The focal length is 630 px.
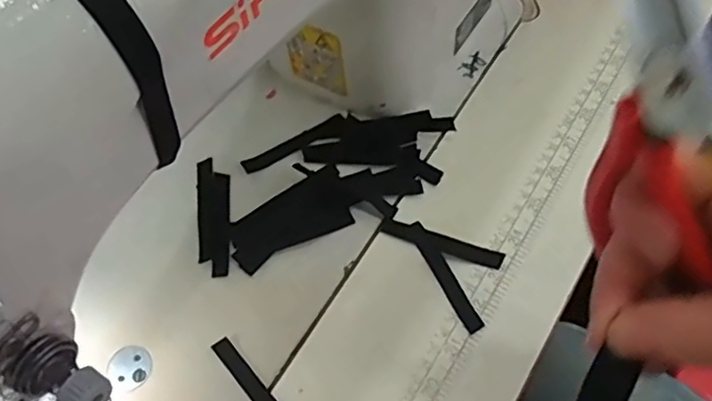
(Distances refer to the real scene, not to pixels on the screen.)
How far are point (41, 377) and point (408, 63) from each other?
260mm

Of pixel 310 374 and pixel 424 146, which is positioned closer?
pixel 310 374

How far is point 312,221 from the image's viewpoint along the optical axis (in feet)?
1.257

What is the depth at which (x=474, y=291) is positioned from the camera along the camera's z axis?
357 mm

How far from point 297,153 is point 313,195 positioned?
32 mm

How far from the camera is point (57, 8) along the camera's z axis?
0.173 m

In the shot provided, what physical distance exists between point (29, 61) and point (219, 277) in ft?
0.711

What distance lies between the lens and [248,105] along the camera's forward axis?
1.395 ft

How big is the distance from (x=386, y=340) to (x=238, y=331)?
0.274 ft

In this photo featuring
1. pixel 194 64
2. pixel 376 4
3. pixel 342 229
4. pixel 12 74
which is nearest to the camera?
pixel 12 74

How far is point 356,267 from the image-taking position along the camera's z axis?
37.0cm

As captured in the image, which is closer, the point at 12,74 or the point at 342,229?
the point at 12,74

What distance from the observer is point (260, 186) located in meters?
0.395

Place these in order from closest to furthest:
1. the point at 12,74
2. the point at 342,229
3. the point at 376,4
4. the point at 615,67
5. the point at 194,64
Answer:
the point at 12,74 < the point at 194,64 < the point at 376,4 < the point at 342,229 < the point at 615,67

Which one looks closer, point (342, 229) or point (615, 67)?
point (342, 229)

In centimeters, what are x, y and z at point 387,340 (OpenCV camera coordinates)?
(1.8, 7.8, 34.8)

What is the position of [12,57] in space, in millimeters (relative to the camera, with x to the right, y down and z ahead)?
(-92, -38, 167)

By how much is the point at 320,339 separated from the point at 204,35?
7.69 inches

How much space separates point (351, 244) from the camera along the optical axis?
0.377 metres

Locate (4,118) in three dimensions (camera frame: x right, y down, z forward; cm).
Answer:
(-9.5, -2.2, 16.9)

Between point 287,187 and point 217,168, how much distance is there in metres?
0.049

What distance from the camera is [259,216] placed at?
1.269 ft

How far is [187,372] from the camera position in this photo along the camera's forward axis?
0.345m
